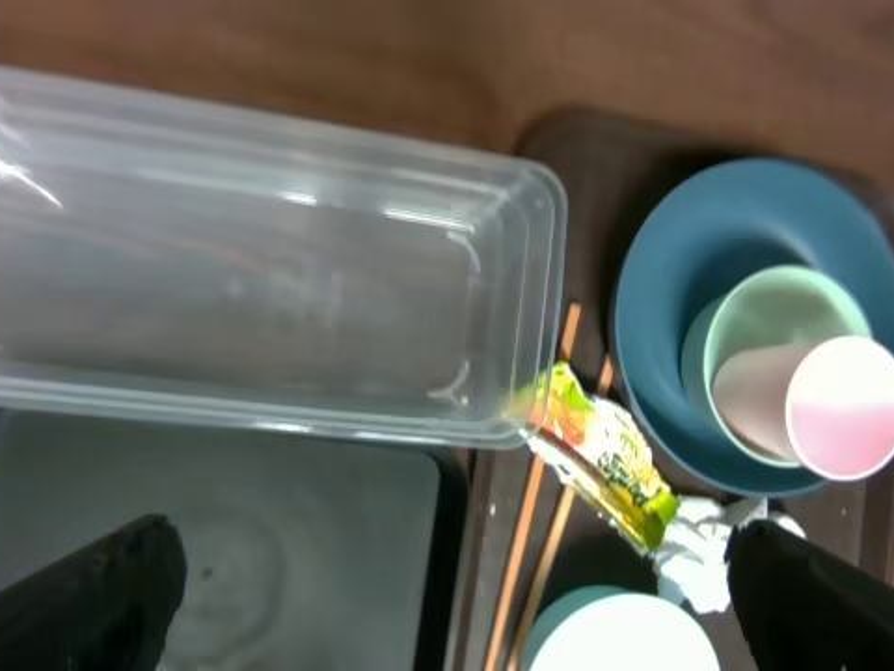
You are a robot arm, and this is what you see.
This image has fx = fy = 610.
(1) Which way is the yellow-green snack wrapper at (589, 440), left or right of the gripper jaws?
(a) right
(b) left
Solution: (a)
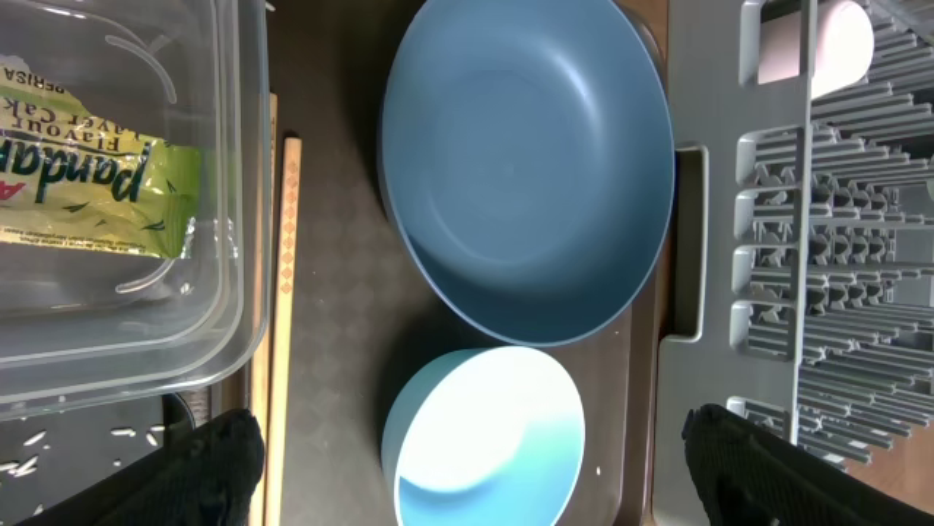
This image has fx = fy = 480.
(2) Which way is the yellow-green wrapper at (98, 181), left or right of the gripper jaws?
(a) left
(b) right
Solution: (a)
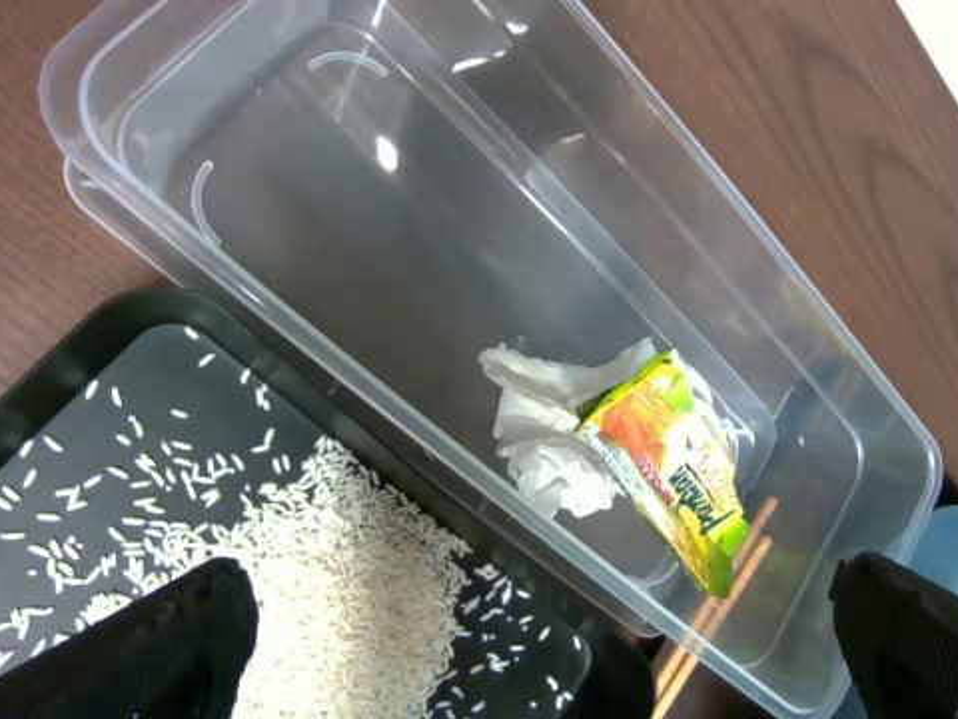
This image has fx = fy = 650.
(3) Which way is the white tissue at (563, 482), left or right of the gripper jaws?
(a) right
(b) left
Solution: (a)
